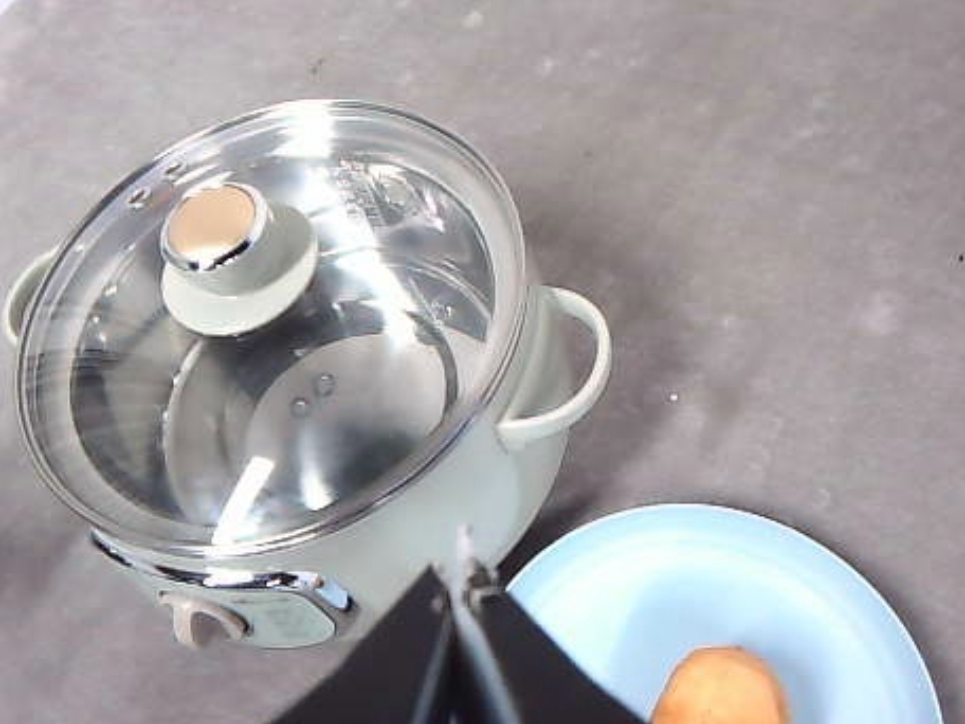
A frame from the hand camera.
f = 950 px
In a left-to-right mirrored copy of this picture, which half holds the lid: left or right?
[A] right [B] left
A

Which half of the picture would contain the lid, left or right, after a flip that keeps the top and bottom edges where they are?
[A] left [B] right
B

